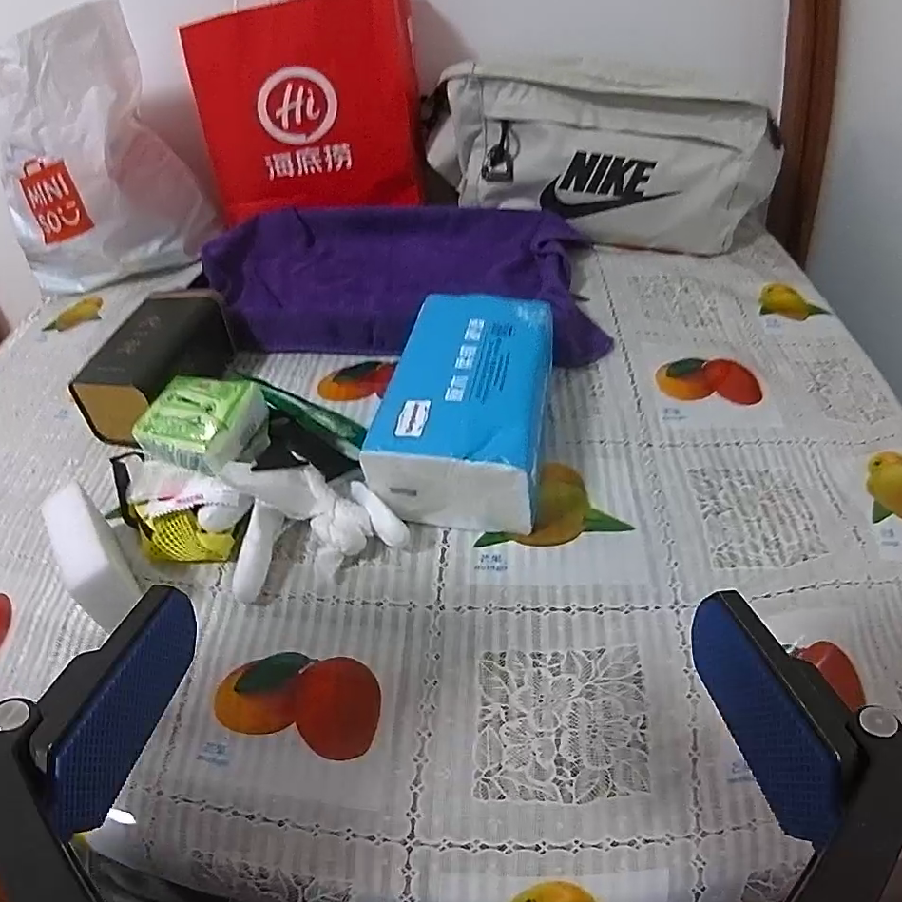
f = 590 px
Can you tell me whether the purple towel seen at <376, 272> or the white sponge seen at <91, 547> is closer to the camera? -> The white sponge
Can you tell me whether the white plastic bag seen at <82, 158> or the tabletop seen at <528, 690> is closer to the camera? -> The tabletop
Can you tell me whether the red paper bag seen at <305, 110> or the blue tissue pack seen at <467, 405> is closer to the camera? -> The blue tissue pack
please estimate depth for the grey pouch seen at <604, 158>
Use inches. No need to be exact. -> Approx. 20 inches
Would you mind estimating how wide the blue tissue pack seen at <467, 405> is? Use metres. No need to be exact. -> Approx. 0.09 metres
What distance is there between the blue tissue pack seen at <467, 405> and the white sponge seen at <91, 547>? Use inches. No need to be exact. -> Approx. 8 inches
